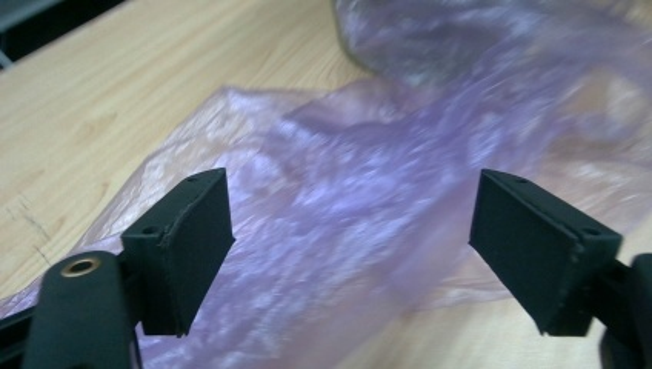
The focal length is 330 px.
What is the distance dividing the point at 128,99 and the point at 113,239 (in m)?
0.144

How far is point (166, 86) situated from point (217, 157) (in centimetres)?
11.1

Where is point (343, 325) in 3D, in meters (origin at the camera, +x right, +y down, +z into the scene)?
(0.008, 0.067, 0.158)

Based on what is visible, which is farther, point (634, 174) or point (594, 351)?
point (634, 174)

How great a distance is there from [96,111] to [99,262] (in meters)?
0.282

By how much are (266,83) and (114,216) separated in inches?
5.87

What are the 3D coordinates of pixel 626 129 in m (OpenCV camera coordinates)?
(0.185, -0.034, 0.204)

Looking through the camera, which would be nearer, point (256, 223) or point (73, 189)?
point (256, 223)

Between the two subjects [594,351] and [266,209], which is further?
[266,209]

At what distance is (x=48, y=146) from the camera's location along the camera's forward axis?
26.3cm

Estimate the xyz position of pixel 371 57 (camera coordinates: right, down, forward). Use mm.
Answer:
(37, -104, 273)

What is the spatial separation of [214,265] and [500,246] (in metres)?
0.076

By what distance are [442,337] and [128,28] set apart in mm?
425

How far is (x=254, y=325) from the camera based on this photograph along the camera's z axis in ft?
0.534

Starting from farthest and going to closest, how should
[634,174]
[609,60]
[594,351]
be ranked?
[609,60], [634,174], [594,351]

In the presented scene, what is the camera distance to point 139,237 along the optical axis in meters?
0.062

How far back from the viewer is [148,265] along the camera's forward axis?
0.064 m

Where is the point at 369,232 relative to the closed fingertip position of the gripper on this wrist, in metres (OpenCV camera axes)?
(0.014, 0.025, 0.072)

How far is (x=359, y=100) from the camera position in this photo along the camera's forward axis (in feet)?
0.808

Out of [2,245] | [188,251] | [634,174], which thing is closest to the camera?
[188,251]

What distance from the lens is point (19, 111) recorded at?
0.980ft

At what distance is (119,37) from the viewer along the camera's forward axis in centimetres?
35.8

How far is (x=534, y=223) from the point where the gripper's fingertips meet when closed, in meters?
0.052

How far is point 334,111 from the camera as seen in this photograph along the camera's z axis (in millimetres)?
243

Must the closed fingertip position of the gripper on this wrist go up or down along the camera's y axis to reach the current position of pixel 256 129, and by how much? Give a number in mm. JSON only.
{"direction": "up", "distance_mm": 42}

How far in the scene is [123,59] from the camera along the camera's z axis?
33.0 cm

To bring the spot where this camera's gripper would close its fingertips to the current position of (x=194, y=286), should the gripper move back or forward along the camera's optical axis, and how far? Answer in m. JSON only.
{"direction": "back", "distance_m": 0.038}
